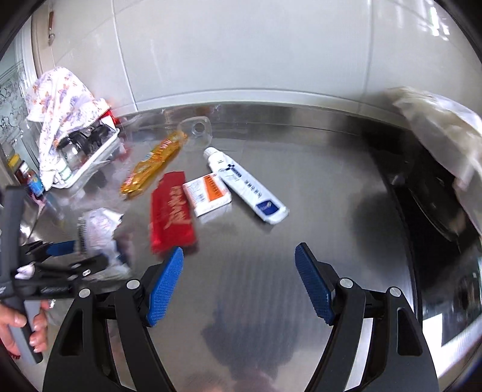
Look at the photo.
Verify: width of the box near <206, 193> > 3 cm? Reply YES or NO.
YES
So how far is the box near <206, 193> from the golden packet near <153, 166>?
13.9 cm
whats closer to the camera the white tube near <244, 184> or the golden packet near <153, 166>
The white tube
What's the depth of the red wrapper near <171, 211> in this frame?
22.6 cm
